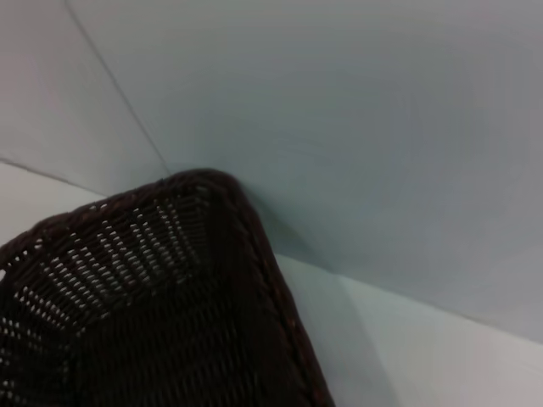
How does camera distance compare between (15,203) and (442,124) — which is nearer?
(442,124)

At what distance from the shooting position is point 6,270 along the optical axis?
1.350 ft

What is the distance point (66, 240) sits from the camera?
0.43 meters

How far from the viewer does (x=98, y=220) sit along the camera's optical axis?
426 mm

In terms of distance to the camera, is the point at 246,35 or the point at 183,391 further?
the point at 183,391

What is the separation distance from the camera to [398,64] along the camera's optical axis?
232mm

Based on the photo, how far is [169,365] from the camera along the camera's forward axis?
1.432 ft

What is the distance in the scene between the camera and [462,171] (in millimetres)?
271

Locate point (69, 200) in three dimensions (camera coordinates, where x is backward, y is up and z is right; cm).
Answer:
(-55.1, 0.4, -22.1)

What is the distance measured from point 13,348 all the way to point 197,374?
0.15 m

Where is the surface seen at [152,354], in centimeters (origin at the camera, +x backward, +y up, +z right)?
(-44.7, -12.9, -10.8)

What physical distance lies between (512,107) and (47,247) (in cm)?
36.0

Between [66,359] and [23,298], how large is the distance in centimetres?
7.2

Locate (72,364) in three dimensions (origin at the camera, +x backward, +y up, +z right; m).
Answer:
(-0.459, -0.141, -0.181)

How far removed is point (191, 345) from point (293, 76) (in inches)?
10.61

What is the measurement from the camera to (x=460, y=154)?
262 millimetres

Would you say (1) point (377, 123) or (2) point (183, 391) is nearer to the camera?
(1) point (377, 123)

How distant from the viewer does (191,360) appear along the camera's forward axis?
1.428ft

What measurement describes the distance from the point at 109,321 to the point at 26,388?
88mm

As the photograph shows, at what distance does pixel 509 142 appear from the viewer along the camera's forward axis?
241 mm

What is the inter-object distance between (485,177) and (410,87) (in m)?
0.07
